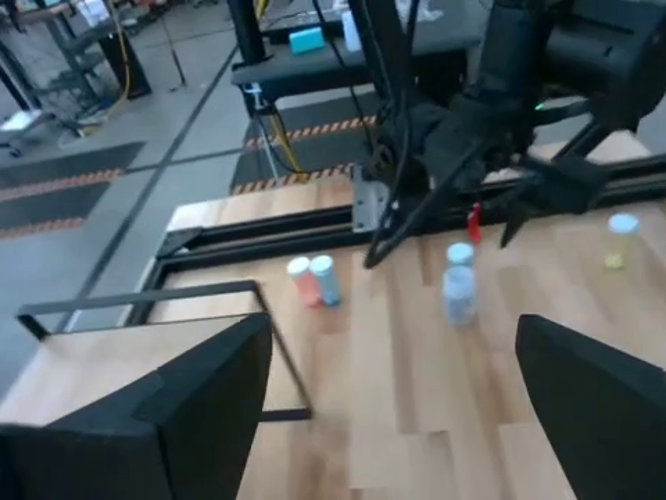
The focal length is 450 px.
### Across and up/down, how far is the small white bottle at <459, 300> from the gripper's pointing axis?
3.8 in to the right, 5.8 in down

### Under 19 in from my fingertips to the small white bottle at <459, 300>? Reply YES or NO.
YES

